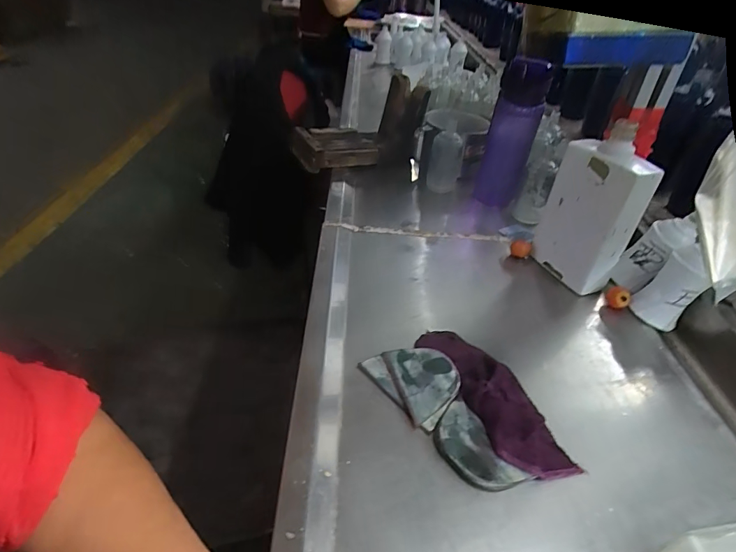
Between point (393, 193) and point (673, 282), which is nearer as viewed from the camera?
point (673, 282)

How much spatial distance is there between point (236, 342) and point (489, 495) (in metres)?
1.05

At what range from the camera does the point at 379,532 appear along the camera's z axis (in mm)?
319

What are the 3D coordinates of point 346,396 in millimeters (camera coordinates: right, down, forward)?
(-21, 117, 418)

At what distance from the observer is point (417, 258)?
2.066 feet

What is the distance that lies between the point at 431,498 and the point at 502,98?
603mm

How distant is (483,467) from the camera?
1.174 feet

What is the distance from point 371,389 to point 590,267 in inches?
12.91

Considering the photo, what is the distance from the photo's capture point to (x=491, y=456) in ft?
1.20

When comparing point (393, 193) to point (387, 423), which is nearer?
point (387, 423)

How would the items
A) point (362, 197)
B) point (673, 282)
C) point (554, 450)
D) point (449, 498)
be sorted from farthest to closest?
point (362, 197) > point (673, 282) > point (554, 450) > point (449, 498)

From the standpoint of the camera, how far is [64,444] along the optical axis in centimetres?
26.0

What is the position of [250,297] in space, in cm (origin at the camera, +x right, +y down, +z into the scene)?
(-43.6, 7.9, 159.7)

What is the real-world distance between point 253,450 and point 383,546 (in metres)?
0.73

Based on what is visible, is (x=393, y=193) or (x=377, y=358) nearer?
(x=377, y=358)

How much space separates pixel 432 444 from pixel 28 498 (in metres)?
0.28

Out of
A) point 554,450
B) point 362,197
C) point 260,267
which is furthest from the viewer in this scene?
point 260,267

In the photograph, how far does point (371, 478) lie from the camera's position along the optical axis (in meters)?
0.35

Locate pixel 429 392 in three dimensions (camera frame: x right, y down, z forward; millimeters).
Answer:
(58, 109, 405)

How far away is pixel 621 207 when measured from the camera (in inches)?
19.78

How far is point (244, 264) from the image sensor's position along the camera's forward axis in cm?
151.0

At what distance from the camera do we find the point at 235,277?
1.55 metres
